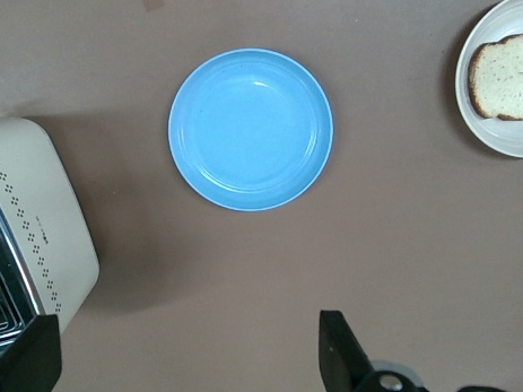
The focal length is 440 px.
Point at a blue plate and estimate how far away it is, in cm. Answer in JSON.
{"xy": [251, 118], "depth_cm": 54.2}
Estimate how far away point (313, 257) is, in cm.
58.2
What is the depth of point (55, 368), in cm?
14.4
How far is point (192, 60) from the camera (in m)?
0.540
